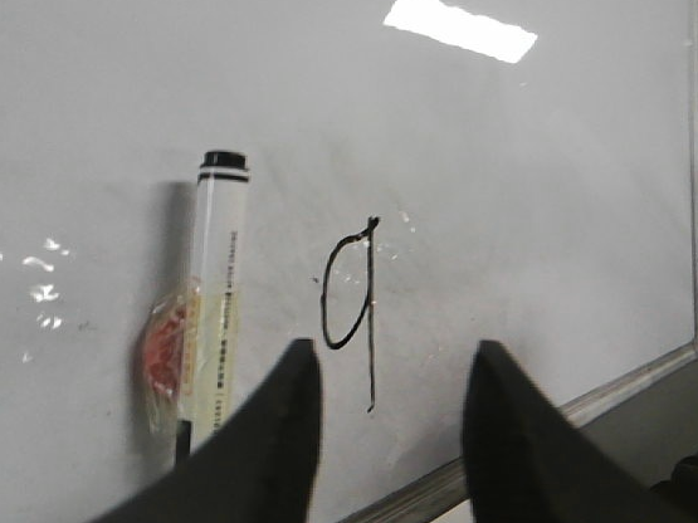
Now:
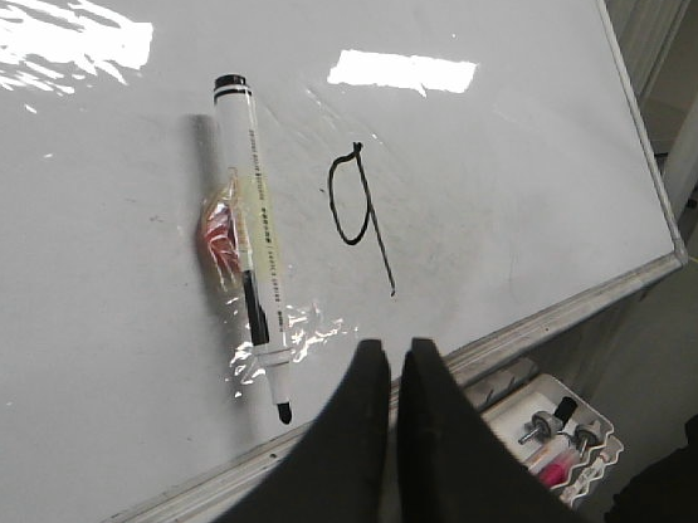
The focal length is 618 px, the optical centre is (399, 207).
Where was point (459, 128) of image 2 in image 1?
[499, 200]
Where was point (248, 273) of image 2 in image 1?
[185, 424]
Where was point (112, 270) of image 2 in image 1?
[7, 399]
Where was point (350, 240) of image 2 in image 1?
[334, 343]
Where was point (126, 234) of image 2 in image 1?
[38, 348]
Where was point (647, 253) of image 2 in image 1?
[664, 344]
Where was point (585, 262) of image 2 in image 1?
[597, 357]
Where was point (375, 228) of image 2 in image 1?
[369, 326]
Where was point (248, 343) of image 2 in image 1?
hidden
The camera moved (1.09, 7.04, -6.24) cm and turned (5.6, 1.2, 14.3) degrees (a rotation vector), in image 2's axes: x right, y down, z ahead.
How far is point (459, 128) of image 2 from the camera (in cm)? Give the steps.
In image 1: (499, 200)
Lens distortion: small
With the camera's turn undone = (499, 200) rotated by (-5.6, -1.2, -14.3) degrees = (489, 237)
Parallax in y = 237 - 128 = 109 px
Pixels from centre = 237 - 207 = 30 px
Depth = (focal length × move down - pixels from centre × move ahead) / parallax = (618 × 7.04 - 30 × (-6.24)) / 109 = (4350.72 - (-187.2)) / 109 = 4537.92 / 109 = 41.6 cm
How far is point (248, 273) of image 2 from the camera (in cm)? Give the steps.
In image 1: (185, 424)
Lens distortion: small
With the camera's turn undone = (185, 424) rotated by (-5.6, -1.2, -14.3) degrees = (232, 547)
Parallax in y = 547 - 273 = 274 px
Pixels from centre = 547 - 207 = 340 px
Depth = (focal length × move down - pixels from centre × move ahead) / parallax = (618 × 7.04 - 340 × (-6.24)) / 274 = (4350.72 - (-2121.6)) / 274 = 6472.32 / 274 = 23.6 cm
